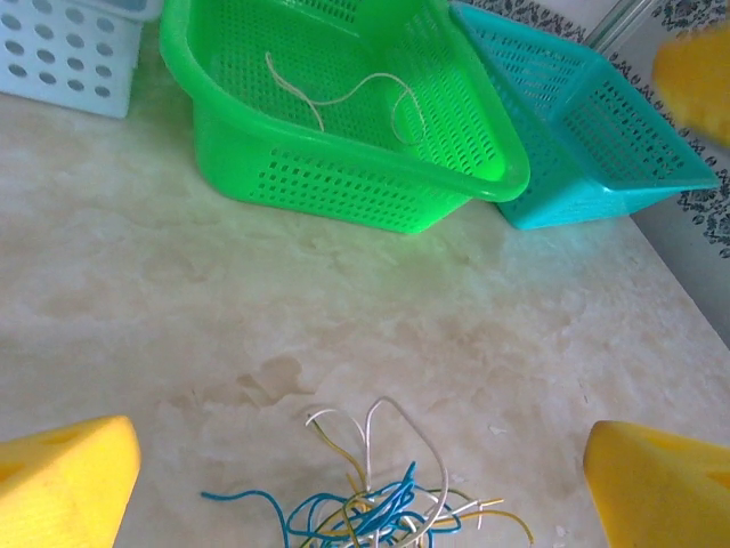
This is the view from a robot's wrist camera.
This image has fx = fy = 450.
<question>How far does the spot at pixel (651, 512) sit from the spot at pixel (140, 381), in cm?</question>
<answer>about 21.8 cm</answer>
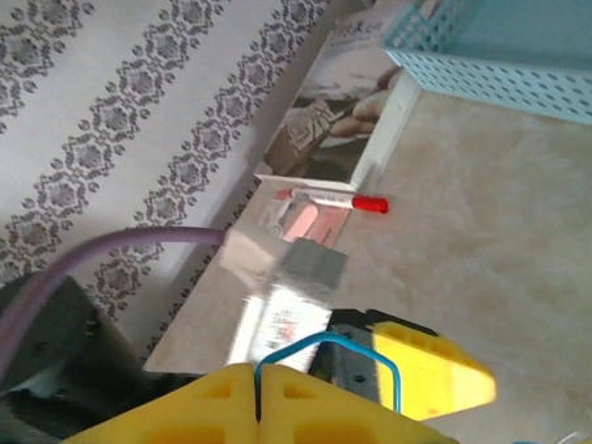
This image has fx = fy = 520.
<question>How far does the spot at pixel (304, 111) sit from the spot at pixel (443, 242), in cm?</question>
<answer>about 27.6 cm</answer>
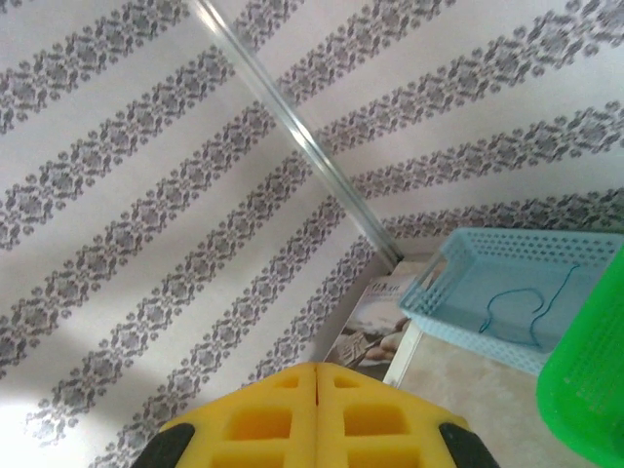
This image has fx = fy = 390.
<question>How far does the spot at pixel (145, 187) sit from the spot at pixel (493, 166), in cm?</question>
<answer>about 61.2 cm</answer>
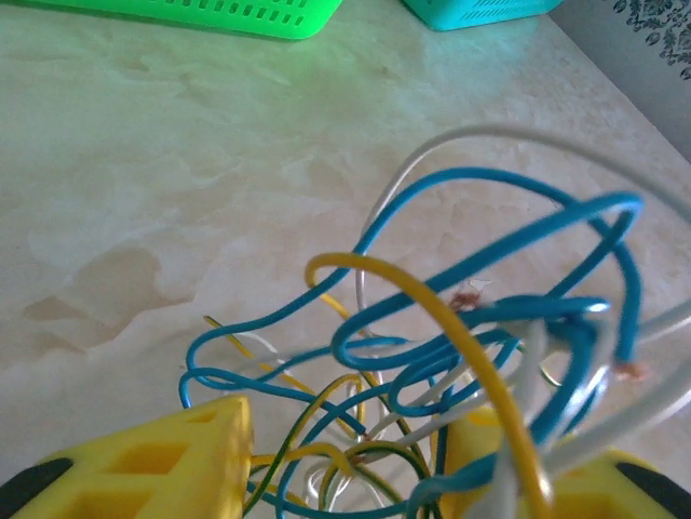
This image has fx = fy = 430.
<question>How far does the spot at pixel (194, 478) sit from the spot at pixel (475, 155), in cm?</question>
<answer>about 25.6 cm</answer>
